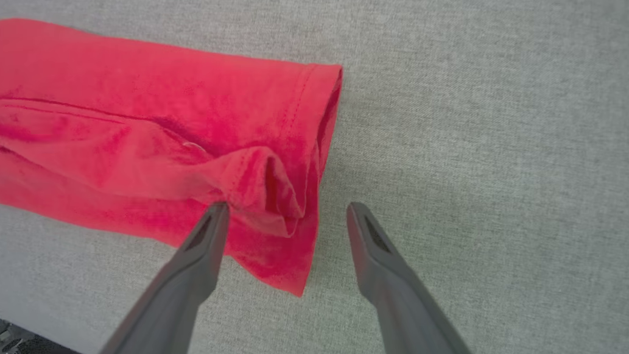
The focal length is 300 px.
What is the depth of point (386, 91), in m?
0.159
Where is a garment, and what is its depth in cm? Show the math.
Pixel: (108, 109)
Endpoints: (86, 227), (118, 38)
Apparent size = sqrt((118 - 86)^2 + (227 - 38)^2) = 192 px
Physical size: about 11.5 cm
Depth = focal length * physical size / apparent size = 300 * 11.5 / 192 = 18.0 cm
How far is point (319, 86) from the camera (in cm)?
14.0
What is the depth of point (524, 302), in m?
0.142
